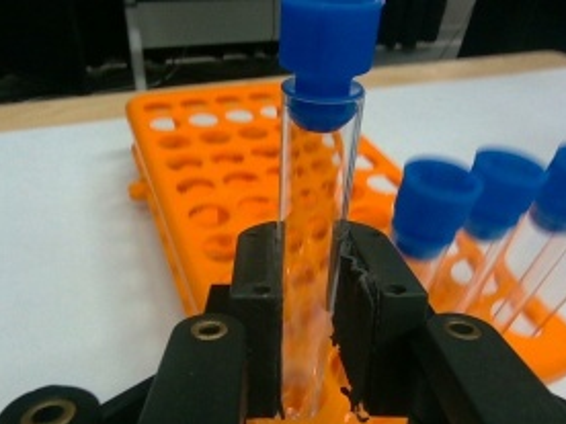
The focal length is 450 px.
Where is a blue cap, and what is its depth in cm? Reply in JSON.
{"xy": [439, 189], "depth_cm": 9.6}
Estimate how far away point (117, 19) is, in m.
1.93
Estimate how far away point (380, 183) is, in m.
0.23
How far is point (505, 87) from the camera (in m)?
0.47
